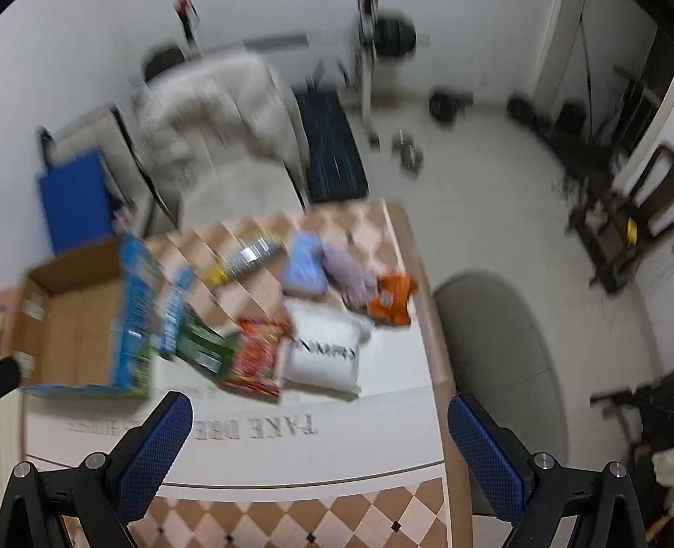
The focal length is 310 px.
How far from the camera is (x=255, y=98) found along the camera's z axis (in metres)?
0.883

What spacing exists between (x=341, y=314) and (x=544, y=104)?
293.9 centimetres

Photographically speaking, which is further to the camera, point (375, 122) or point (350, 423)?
point (375, 122)

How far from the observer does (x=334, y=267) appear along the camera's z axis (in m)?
0.469

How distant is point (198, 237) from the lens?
0.548 meters

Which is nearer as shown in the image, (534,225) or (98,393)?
(98,393)

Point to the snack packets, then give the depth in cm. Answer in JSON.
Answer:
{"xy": [271, 326], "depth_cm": 44.1}

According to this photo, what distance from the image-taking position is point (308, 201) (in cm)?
145.4

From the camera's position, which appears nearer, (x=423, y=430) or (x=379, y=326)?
(x=423, y=430)

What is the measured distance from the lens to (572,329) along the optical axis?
1179 mm

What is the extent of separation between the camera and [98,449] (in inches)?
13.44

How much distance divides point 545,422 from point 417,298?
0.277 m

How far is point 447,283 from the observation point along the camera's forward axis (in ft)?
1.523

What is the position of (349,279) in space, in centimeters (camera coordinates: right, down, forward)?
(1.9, 0.9, 46.1)

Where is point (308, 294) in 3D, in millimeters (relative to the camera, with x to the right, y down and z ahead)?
(-43, 31, 468)

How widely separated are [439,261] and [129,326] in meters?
1.272

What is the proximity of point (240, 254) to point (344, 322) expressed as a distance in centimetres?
20.9

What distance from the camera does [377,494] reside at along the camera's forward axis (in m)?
0.340
